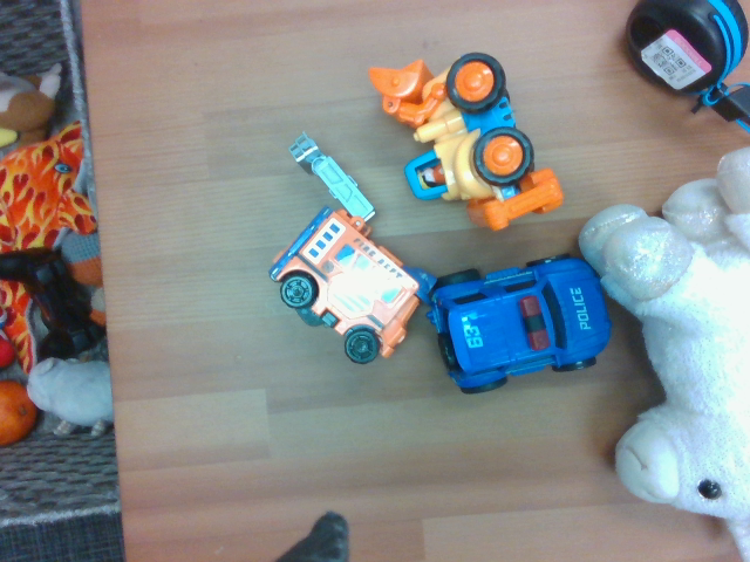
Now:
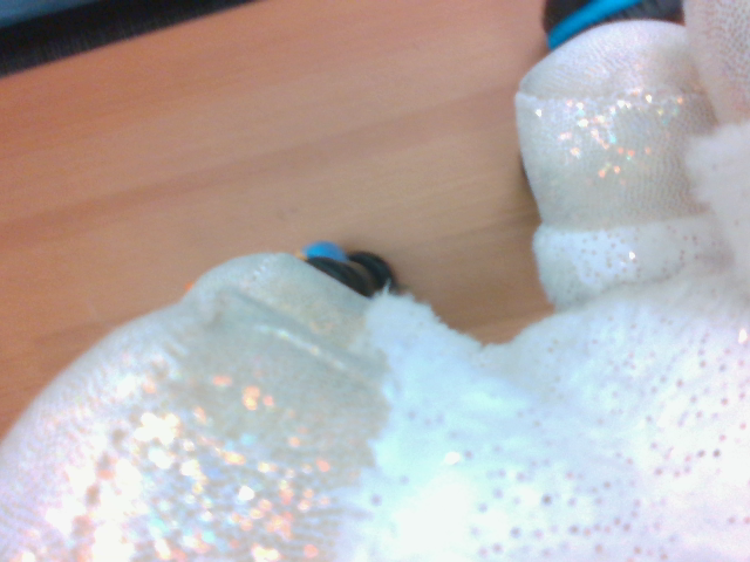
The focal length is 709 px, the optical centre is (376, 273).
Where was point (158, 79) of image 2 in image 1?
out of view
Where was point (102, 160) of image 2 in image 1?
out of view
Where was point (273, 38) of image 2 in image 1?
out of view
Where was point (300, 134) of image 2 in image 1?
out of view
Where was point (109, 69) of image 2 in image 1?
out of view
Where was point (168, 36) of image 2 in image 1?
out of view
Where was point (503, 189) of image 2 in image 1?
[597, 37]
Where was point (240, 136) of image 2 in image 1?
out of view
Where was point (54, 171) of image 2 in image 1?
out of view
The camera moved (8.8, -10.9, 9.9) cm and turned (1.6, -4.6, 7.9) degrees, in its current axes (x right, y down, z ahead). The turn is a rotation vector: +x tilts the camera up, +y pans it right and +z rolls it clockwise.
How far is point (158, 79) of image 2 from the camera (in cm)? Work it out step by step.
Match in image 1: out of view, so can't triangulate
Estimated depth ≈ 33.9 cm
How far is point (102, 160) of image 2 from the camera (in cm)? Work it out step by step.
Match in image 1: out of view, so can't triangulate
Estimated depth ≈ 34.2 cm
